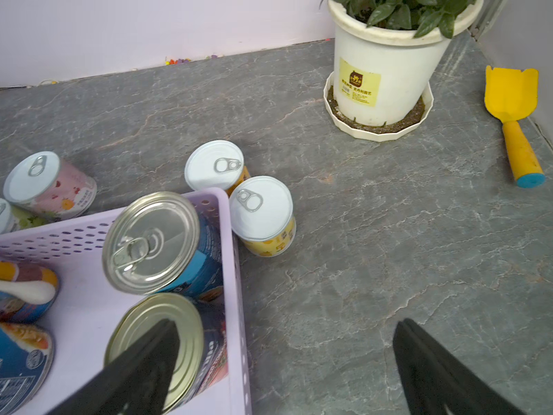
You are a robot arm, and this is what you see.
Measured from the camera, the veined grey stone-look table near (416, 250) is 280 mm away.
Measured from the camera, the round silver pull-tab tins near (150, 240) is 205 mm away.
Measured from the camera, the point at (133, 139) is 412 mm away.
Measured from the camera, the point at (298, 354) is 253 mm away.
Measured from the camera, the point at (303, 101) is 402 mm away.
Measured from the camera, the point at (160, 163) is 384 mm away.
In this image, the depth of the point at (268, 215) is roughly 256 mm.
From the round silver pull-tab tins near (150, 240) to the point at (268, 215) it is 114 mm.
